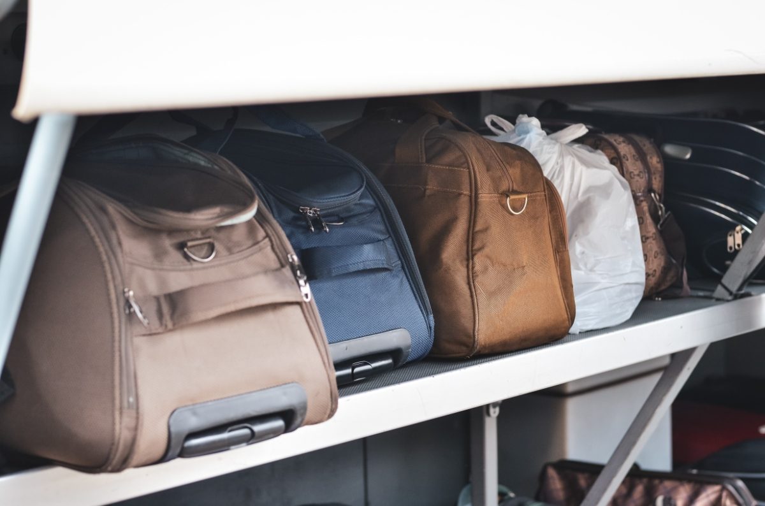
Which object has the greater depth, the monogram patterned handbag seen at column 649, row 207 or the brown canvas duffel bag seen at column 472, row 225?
Looks like the monogram patterned handbag.
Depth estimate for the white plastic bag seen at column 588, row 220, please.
Looks like 2.04 meters.
